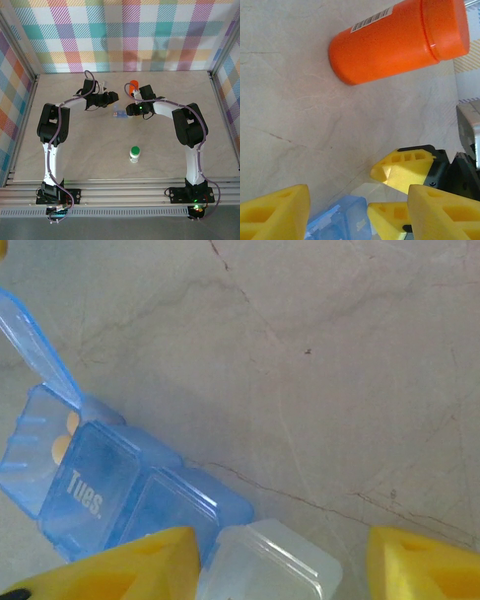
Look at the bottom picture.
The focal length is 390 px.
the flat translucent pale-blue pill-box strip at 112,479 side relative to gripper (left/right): Left
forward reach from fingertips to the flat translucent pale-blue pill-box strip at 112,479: 0.019 meters
